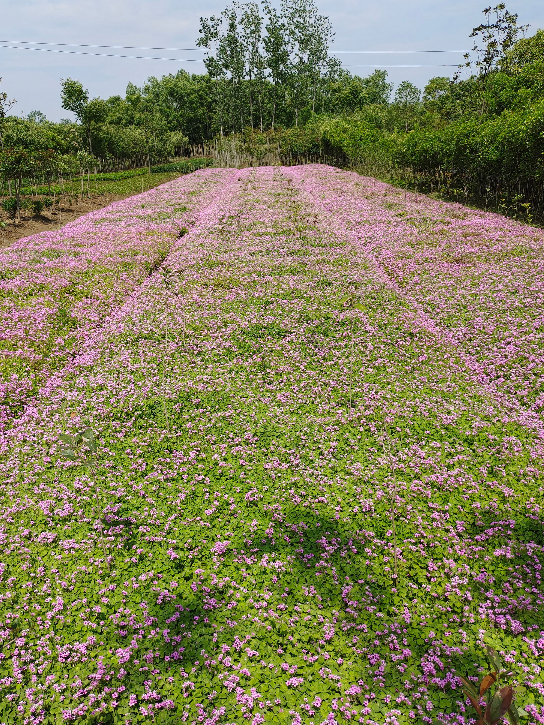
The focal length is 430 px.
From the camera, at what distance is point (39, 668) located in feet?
13.7

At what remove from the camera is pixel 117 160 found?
7382 cm

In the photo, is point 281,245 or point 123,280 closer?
point 123,280

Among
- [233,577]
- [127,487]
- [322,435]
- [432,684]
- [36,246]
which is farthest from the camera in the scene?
[36,246]

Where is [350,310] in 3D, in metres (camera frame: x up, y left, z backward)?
(1.55, -2.39, -13.19)

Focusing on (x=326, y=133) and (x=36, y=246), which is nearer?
(x=36, y=246)

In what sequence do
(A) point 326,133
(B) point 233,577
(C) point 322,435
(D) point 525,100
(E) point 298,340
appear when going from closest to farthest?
1. (B) point 233,577
2. (C) point 322,435
3. (E) point 298,340
4. (D) point 525,100
5. (A) point 326,133

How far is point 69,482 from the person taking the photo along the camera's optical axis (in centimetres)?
668

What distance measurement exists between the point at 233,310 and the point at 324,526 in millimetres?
8519

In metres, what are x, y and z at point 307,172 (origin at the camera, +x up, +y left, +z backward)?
(20.92, -3.85, -48.69)

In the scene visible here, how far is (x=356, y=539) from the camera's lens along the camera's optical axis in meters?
5.80

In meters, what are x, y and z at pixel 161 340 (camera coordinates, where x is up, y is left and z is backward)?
(0.58, 2.99, -11.62)

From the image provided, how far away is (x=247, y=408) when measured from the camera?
866 cm

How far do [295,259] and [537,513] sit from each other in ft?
45.0

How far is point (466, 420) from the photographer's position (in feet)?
27.1

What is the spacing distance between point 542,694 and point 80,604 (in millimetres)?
4893

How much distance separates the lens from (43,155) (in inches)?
1255

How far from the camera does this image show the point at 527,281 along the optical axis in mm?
13787

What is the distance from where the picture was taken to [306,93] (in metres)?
82.0

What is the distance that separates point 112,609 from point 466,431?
6.43 metres

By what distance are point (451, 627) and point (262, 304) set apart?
10.5 metres

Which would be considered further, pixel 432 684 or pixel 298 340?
pixel 298 340

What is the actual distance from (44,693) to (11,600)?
1256 millimetres
